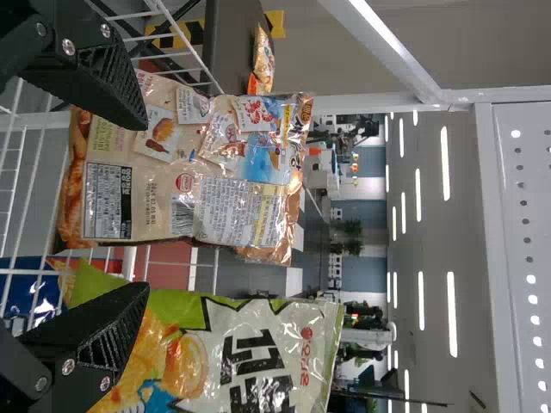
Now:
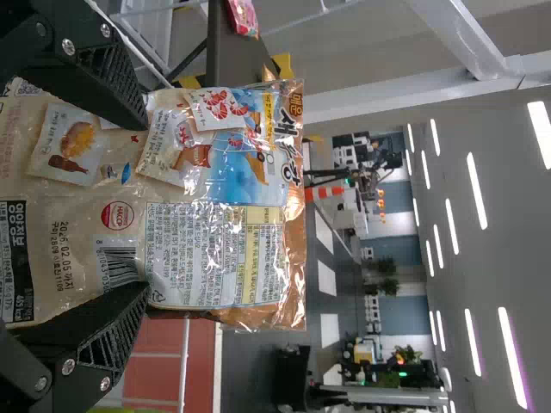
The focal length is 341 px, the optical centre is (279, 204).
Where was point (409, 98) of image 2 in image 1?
[377, 108]
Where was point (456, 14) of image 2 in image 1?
[407, 69]
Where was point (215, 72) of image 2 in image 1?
[212, 30]
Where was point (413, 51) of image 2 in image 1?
[402, 23]
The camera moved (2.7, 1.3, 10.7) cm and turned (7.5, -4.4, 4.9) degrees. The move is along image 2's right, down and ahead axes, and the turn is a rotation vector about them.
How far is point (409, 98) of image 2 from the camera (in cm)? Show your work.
Match in image 1: (377, 108)
Lens distortion: small
Corrected for the turn = (377, 108) rotated by (-7.5, 4.4, -4.9) degrees = (396, 144)
Disparity in y = 144 − 98 = 46 px
Pixels from centre = 144 − 204 = -60 px
Depth = (focal length × move down − pixels from centre × move ahead) / disparity = (341 × 1.3 − (-60) × 10.7) / 46 = (443.3 − (-642)) / 46 = 1085.3 / 46 = 23.6 cm
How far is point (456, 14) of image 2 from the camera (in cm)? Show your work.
Match in image 1: (407, 69)
Lens distortion: small
Corrected for the turn = (407, 69) rotated by (-7.5, 4.4, -4.9) degrees = (421, 104)
Disparity in y = 104 − 14 = 90 px
Pixels from centre = 104 − 204 = -100 px
Depth = (focal length × move down − pixels from centre × move ahead) / disparity = (341 × 1.3 − (-100) × 10.7) / 90 = (443.3 − (-1070)) / 90 = 1513.3 / 90 = 16.8 cm
